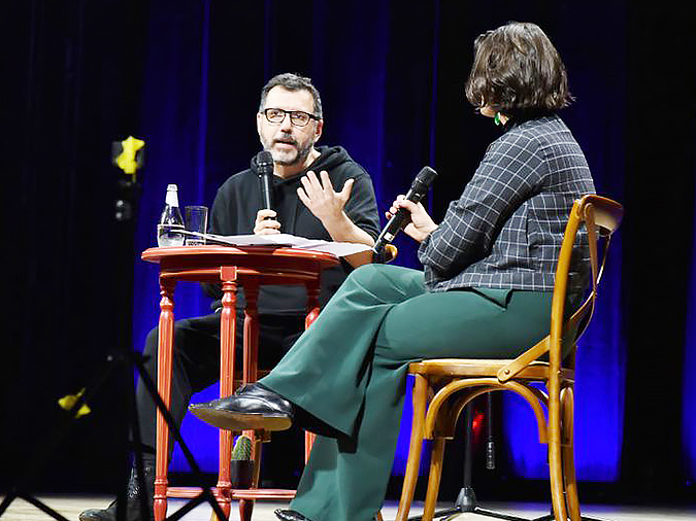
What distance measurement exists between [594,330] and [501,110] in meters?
3.82

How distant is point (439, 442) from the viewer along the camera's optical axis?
14.1 ft

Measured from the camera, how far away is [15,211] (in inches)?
336

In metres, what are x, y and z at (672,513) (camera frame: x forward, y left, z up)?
(6.62, -0.98, -0.77)

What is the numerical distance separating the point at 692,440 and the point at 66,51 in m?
2.82

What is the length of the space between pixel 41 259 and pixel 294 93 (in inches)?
112

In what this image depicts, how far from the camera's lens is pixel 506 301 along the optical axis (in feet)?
13.5

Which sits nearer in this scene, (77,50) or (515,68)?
(515,68)

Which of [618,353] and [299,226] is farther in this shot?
[618,353]

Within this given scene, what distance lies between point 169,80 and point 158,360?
3616 mm

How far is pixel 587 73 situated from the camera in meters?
8.31

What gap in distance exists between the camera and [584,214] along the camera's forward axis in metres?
3.89

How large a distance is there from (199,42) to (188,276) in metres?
3.77

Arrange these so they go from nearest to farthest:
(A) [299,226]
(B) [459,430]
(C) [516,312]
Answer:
(C) [516,312] < (A) [299,226] < (B) [459,430]

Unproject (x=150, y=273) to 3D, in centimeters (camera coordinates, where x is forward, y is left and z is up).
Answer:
(826, 75, -5)

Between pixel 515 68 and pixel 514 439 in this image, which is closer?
pixel 515 68

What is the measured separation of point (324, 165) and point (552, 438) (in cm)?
218

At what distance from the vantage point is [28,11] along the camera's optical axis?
8.58m

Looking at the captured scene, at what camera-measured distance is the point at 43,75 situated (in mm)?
8481

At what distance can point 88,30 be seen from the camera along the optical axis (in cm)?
848

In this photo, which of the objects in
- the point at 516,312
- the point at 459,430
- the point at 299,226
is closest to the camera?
the point at 516,312

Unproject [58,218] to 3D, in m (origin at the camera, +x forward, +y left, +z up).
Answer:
(8.48, 1.12, 0.16)

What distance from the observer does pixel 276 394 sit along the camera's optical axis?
4.08m
